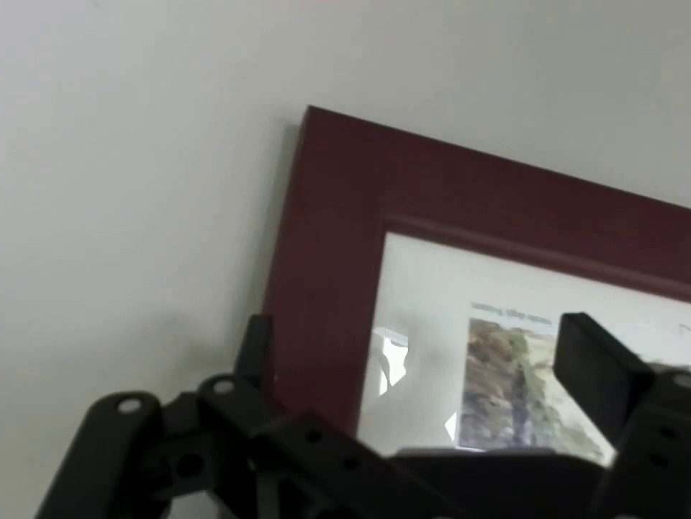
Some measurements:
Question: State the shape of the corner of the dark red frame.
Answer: A right-angled corner

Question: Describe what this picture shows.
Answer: A black gripper is positioned over the corner of a dark red frame with a glossy front, holding a white page with a printed picture, against a plain pale surface.

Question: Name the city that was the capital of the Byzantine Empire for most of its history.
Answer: Constantinople was the capital of the Byzantine Empire for most of its history.

Question: In terms of depth, which comes first from the camera: the surface at [617, 91] or the spot near [323, 253]?
Answer: the spot near [323, 253]

Question: Do you think the surface at [667, 288] or the surface at [149, 270] is closer to the camera?
Answer: the surface at [149, 270]

